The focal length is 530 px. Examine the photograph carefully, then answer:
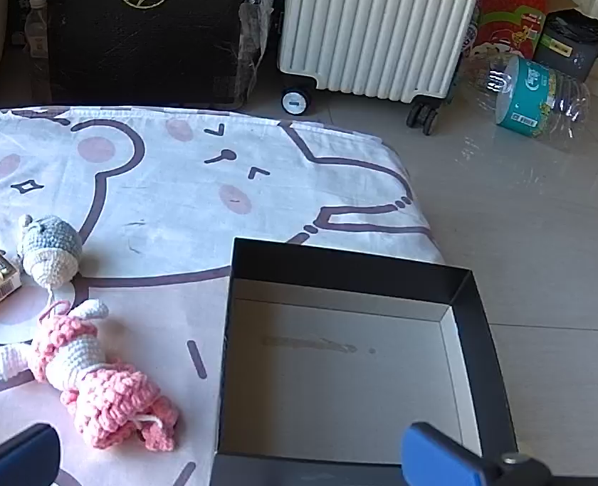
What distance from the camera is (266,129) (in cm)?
63.6

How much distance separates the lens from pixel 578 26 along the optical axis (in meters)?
1.165

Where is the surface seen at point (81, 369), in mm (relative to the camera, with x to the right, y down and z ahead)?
(-145, 84, 327)

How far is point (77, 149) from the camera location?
56.3 cm

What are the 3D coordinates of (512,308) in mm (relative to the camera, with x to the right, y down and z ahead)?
(325, 92, 756)

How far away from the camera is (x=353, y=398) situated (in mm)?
393

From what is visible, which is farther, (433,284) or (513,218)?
(513,218)

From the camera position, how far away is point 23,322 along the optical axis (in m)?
0.387

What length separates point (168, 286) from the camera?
441mm

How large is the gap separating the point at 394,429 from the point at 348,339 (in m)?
0.087

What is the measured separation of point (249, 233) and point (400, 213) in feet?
0.570

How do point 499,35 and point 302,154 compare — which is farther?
point 499,35

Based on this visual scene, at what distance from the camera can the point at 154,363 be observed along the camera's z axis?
38.4cm

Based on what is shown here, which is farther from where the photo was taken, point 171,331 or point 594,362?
point 594,362

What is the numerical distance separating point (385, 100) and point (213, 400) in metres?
0.908

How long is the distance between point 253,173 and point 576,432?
54.0cm

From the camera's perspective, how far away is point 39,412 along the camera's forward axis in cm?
33.4
